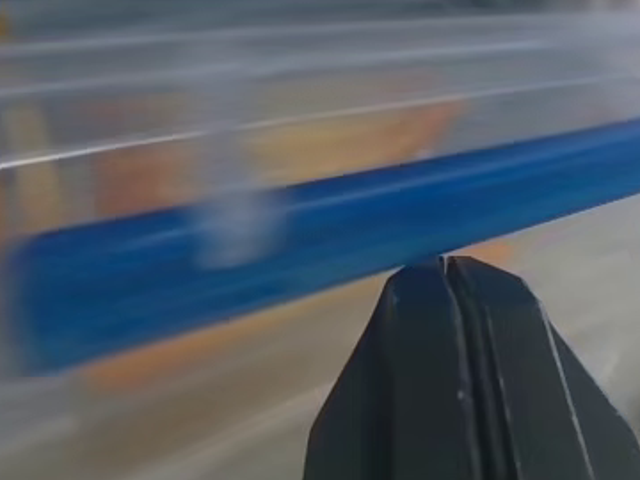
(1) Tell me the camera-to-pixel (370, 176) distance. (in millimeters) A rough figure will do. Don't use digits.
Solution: ninety-three millimetres
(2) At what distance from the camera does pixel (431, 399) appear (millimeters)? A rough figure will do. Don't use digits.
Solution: sixty-three millimetres
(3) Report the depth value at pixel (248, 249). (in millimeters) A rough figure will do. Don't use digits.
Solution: eighty-five millimetres
